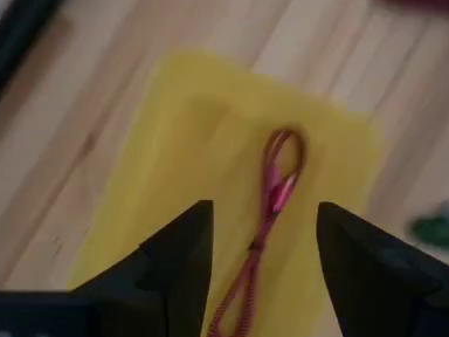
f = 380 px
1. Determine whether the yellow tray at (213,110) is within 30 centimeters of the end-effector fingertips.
yes
